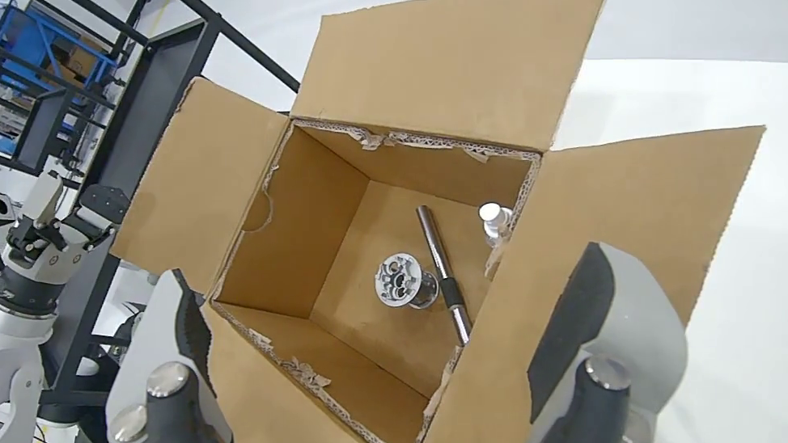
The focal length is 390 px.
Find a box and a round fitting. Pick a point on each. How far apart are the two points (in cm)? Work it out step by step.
Box: pixel (436, 102), depth ≈ 31.9 cm
Round fitting: pixel (400, 280), depth ≈ 41.9 cm
Gap across the image ≈ 16.0 cm
Depth gap = 41.9 − 31.9 = 10.0 cm
Distance = √(gap across the image² + depth gap²) = √(16.0² + 10.0²) = 18.9 cm
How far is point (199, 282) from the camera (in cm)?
43.7
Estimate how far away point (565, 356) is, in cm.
8.0
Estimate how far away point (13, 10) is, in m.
2.29
